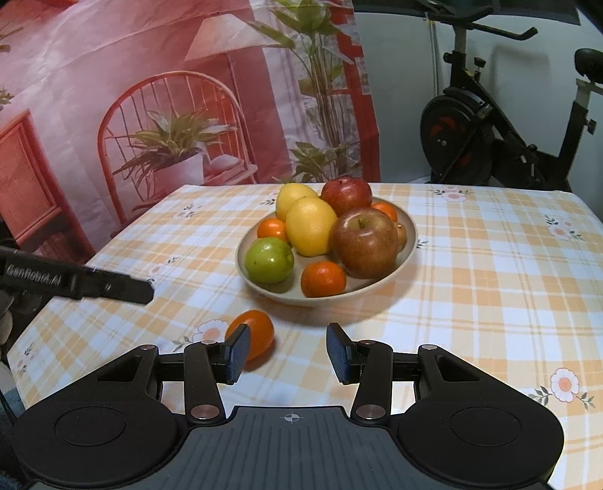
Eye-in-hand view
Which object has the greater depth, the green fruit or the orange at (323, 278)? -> The green fruit is more distant.
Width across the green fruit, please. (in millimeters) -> Around 48 mm across.
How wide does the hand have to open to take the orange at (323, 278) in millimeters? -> About 37 mm, judging by the image.
